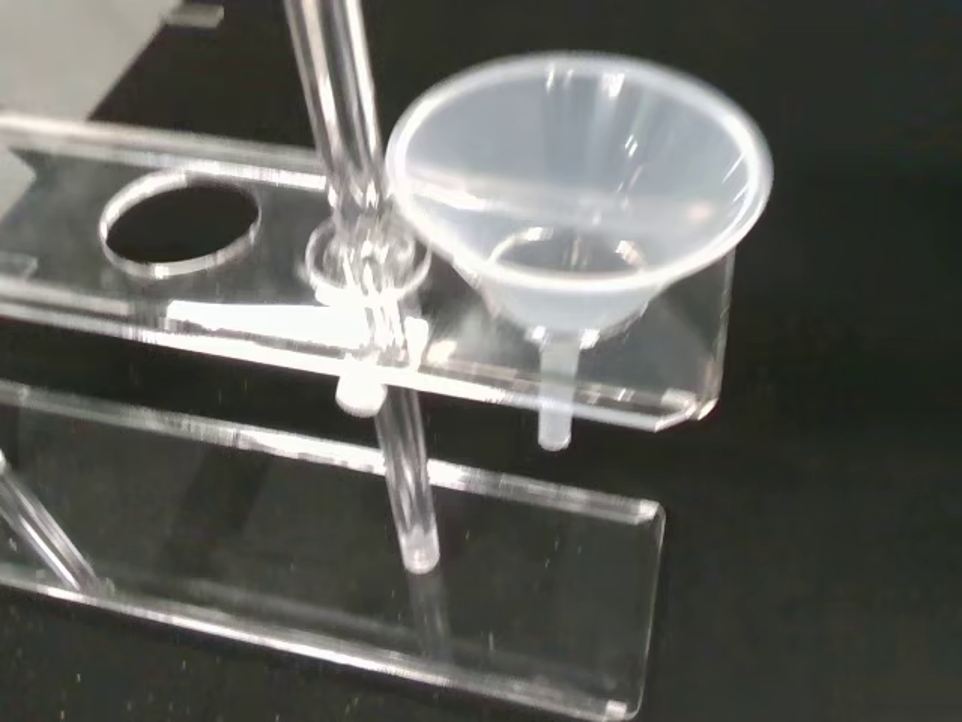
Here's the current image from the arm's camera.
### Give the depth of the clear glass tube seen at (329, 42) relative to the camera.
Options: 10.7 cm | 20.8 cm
20.8 cm

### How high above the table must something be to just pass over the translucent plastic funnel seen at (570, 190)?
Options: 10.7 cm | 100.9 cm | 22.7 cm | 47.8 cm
22.7 cm

